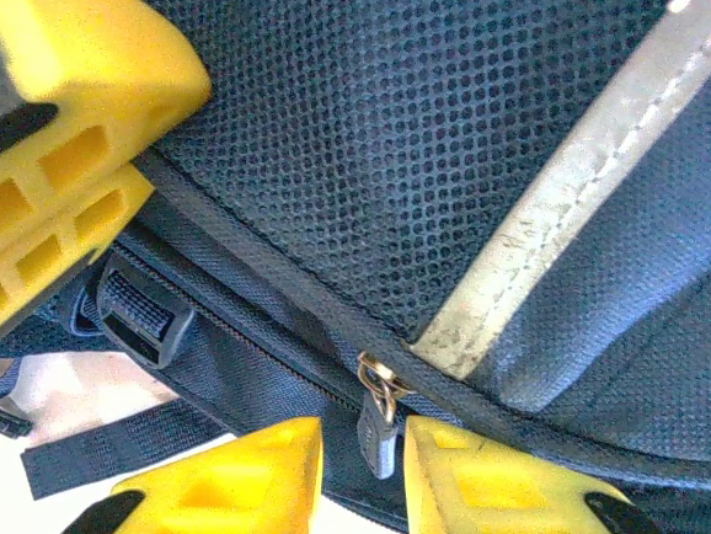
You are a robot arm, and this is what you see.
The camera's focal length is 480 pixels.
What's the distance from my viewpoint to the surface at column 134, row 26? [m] 0.070 m.
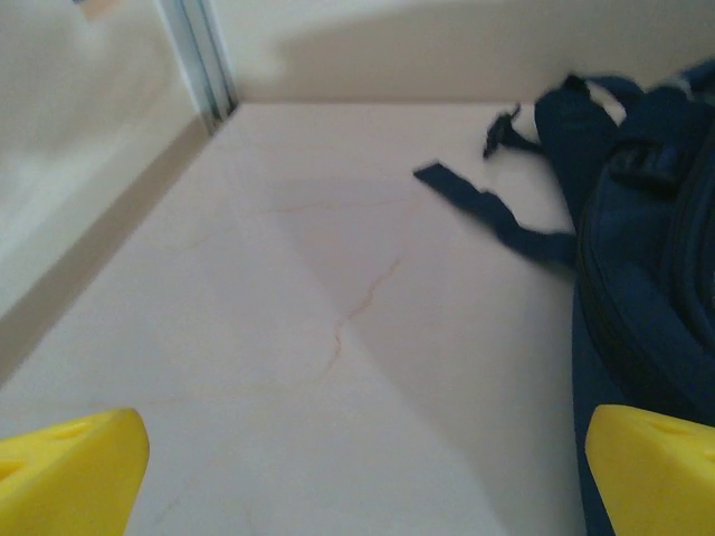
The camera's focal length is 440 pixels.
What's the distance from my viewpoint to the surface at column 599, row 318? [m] 0.178 m.
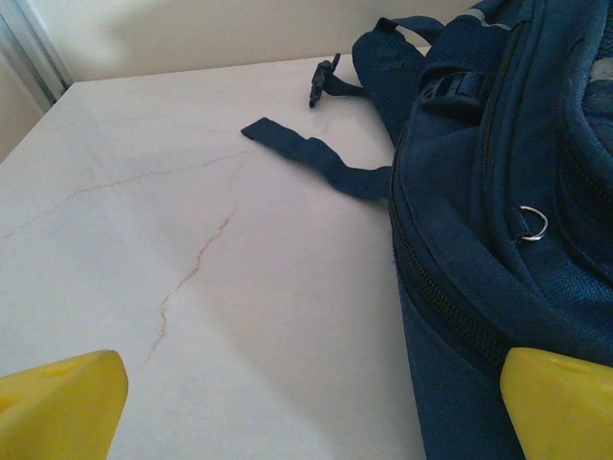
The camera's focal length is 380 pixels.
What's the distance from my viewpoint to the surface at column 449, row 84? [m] 0.212 m.
